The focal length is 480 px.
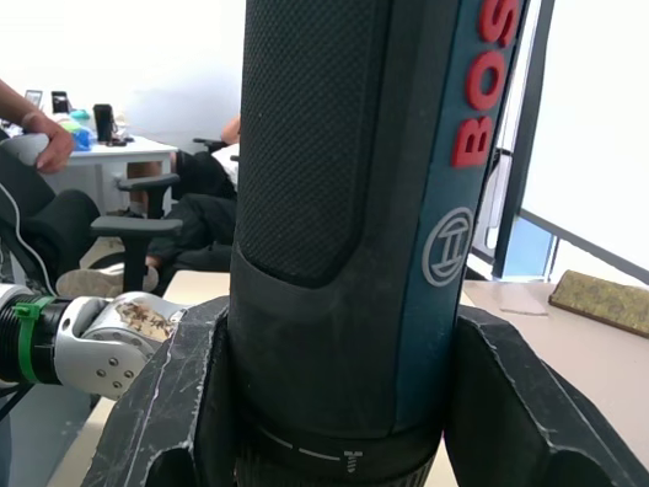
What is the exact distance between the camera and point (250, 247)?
2.69 inches

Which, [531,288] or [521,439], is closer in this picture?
[521,439]

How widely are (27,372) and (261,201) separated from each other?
0.29 m

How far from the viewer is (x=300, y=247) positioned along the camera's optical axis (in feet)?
0.21

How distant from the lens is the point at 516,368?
6.8cm

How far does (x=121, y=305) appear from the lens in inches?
11.34

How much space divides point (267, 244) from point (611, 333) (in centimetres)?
61.6

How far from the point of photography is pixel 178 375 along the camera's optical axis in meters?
0.07

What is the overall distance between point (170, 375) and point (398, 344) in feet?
0.10

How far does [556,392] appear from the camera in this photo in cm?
6.4

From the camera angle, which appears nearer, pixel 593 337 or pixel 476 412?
pixel 476 412

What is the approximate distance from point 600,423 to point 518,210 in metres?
1.52

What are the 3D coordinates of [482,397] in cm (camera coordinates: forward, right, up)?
(7.1, 2.3, -2.3)

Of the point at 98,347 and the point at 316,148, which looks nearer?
the point at 316,148

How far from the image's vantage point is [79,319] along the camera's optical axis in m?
0.28

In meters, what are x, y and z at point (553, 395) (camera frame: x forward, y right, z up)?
(0.064, 0.030, -0.020)

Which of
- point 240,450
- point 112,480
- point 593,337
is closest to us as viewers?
point 112,480

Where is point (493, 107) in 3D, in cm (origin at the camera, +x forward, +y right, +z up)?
(6.3, 2.1, 1.7)

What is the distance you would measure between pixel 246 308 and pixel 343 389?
18 mm

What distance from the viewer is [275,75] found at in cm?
6.1

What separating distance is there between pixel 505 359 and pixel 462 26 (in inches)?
1.74

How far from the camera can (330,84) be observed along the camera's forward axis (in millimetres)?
57

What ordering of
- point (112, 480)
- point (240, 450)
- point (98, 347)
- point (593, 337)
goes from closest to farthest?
point (112, 480) → point (240, 450) → point (98, 347) → point (593, 337)
